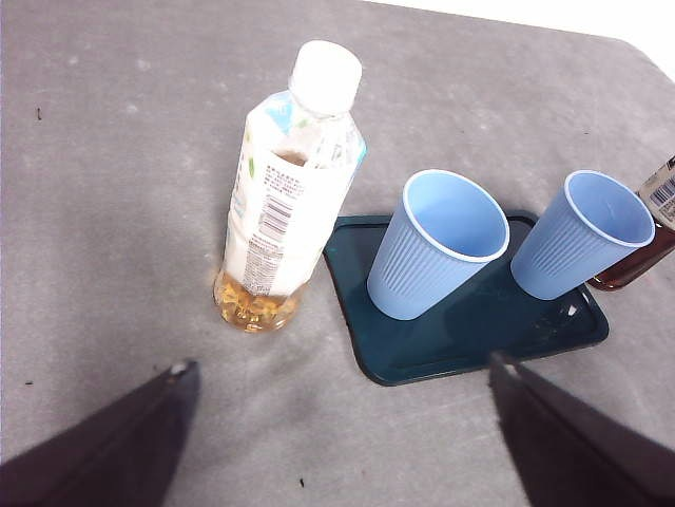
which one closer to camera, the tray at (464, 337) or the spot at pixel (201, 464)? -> the spot at pixel (201, 464)
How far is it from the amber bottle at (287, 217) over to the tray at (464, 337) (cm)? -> 22.1 centimetres
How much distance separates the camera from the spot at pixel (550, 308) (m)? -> 0.459 metres
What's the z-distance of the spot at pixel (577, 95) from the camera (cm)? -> 74.6 centimetres
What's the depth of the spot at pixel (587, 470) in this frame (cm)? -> 8.0 centimetres
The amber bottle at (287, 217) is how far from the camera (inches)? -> 10.0 inches
